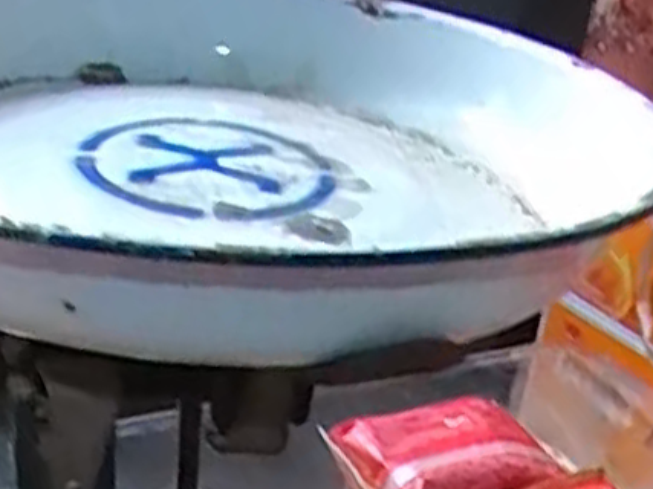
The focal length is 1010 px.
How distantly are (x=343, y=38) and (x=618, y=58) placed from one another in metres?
0.887

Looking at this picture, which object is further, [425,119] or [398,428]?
[398,428]

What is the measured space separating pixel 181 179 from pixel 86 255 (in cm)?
12.3

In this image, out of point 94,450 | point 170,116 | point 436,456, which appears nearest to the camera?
point 94,450

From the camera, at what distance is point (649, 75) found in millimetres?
1203

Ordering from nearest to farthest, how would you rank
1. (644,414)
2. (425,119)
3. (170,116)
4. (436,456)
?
(170,116), (425,119), (436,456), (644,414)

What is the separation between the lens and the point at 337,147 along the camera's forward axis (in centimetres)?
36.1

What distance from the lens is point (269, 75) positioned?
42.6cm

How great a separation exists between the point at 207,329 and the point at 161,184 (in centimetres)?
10.8

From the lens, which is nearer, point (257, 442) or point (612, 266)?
point (257, 442)

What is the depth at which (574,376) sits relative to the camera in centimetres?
131.4

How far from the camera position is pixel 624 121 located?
0.332 meters

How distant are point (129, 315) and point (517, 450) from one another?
373mm

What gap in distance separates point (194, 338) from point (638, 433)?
1117 mm

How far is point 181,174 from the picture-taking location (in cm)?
31.1

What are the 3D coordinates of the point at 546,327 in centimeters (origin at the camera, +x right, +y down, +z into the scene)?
(27.9, 10.7, 131.6)

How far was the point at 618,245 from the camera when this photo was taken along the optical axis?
4.090 feet

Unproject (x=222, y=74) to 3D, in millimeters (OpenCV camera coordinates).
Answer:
(-43, -71, 420)

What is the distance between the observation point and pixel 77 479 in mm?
264

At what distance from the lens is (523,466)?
20.76 inches

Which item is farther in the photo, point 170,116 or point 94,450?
point 170,116

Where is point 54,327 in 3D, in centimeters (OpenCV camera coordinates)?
(-5.9, 1.8, 21.4)

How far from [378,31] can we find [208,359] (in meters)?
0.239
